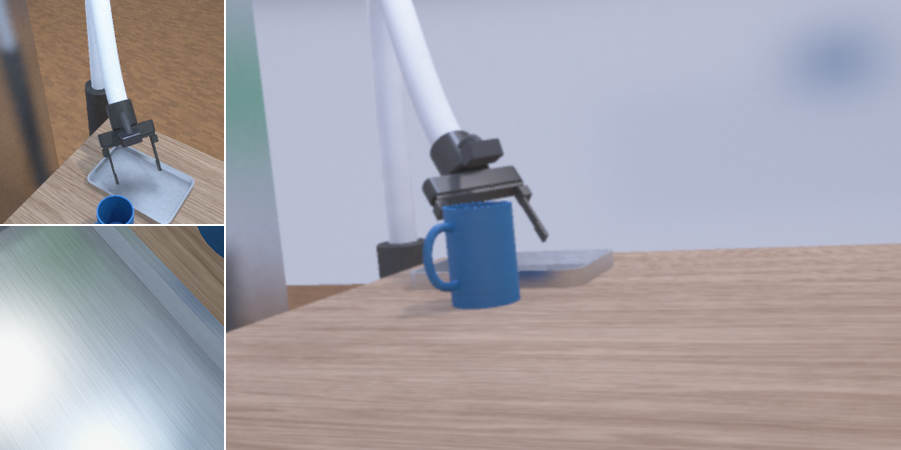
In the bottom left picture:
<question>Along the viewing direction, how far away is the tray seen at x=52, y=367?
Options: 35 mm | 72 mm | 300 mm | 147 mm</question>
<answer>147 mm</answer>
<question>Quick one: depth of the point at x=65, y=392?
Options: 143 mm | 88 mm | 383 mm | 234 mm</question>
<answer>143 mm</answer>
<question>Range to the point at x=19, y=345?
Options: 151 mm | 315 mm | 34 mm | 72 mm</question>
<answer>151 mm</answer>
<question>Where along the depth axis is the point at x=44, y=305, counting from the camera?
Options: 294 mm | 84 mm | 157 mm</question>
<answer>157 mm</answer>
